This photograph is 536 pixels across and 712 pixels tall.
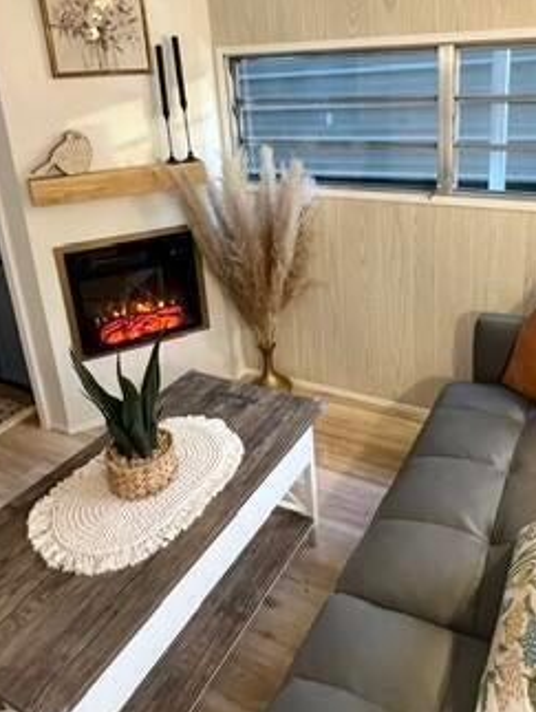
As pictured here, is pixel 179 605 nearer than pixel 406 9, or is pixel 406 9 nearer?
pixel 179 605

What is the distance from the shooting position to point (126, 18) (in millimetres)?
2276

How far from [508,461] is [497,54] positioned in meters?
1.49

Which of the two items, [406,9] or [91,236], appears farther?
[91,236]

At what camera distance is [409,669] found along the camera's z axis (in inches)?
48.9

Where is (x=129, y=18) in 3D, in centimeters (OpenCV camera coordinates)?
(-60, -145, 228)

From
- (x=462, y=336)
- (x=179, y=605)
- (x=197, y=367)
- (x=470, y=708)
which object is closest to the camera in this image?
(x=470, y=708)

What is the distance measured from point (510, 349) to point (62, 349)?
1.91 meters

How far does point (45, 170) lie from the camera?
235 centimetres

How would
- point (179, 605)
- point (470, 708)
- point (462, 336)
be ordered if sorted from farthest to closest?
point (462, 336) > point (179, 605) > point (470, 708)

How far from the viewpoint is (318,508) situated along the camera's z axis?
226 cm

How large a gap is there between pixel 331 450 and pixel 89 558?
131 cm

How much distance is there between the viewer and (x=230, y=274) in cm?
266

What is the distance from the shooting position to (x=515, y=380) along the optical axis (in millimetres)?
1921

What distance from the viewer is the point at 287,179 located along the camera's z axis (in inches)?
90.5

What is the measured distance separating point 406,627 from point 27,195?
208cm

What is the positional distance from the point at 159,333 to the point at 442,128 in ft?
5.38

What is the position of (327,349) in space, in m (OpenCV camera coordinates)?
(0.31, -0.06, 2.85)

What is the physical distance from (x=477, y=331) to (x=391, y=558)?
0.96m

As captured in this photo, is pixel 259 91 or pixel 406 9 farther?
pixel 259 91

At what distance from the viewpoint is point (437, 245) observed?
2.29 meters

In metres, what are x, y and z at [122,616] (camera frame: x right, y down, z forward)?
(-0.29, 0.51, 1.35)
